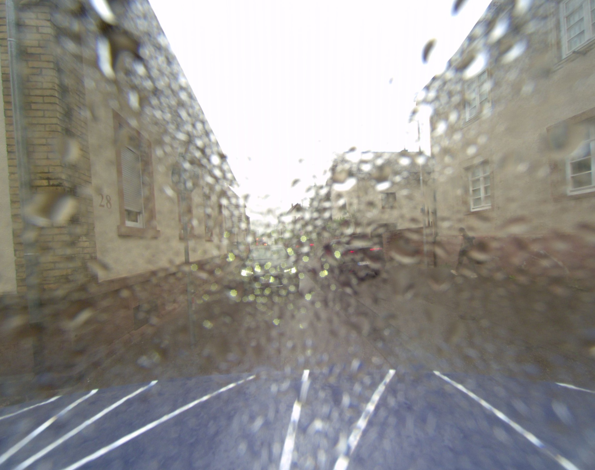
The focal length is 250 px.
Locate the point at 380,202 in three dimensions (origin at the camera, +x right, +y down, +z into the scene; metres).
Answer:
(6.89, -2.65, 20.73)

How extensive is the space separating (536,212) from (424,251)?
5.11 m

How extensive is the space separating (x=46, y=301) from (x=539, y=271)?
920cm

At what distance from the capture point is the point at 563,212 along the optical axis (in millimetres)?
5373

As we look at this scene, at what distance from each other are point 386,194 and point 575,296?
16.5 m

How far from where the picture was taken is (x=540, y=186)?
5857 mm

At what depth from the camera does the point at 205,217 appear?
35.3 ft

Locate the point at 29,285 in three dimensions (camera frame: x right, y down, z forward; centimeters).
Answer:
(-296, 57, 292)

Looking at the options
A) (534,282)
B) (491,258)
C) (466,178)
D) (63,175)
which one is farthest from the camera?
(466,178)

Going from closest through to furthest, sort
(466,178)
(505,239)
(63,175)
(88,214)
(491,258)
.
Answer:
(63,175) → (88,214) → (505,239) → (491,258) → (466,178)

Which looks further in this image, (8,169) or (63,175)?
(63,175)

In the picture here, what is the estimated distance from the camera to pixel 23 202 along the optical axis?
2.95 meters

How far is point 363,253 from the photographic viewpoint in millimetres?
7984

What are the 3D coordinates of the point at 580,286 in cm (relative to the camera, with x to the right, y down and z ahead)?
(596, 109, 506)

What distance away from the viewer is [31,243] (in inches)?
116

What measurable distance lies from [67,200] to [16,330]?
1.50m

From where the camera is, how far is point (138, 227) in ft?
17.3

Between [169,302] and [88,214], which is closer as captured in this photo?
[88,214]

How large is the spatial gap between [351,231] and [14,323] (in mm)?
21186

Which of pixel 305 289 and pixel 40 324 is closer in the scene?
pixel 40 324

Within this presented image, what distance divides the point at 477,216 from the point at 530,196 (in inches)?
67.9

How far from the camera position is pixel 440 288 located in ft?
23.1

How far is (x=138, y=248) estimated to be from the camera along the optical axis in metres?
4.85
